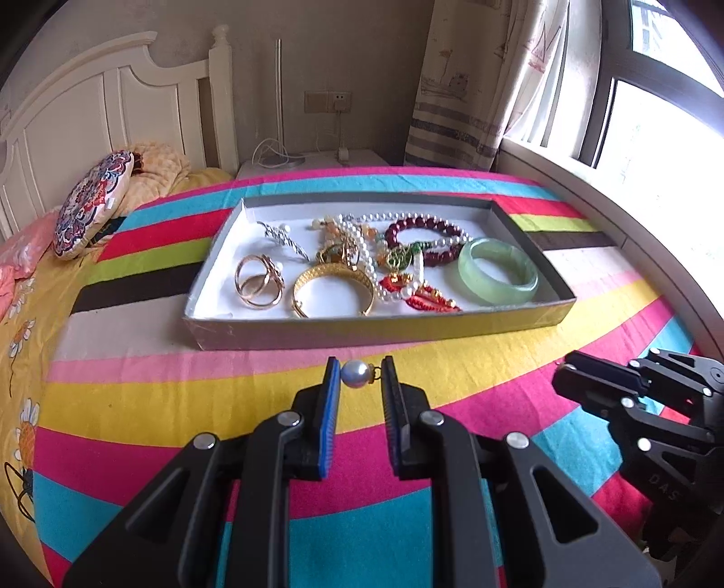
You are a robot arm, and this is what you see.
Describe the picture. Black robot grippers are in front of a shallow box of jewelry on a brightly striped cloth, with a bed and a window in the background.
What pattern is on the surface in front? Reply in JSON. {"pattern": "multicolour stripes"}
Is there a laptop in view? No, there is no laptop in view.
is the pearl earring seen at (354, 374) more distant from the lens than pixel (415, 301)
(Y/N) N.
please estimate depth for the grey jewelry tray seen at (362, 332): 16.9 centimeters.
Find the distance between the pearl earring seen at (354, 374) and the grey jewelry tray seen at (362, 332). 5.1 centimeters.
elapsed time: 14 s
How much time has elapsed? 14 seconds
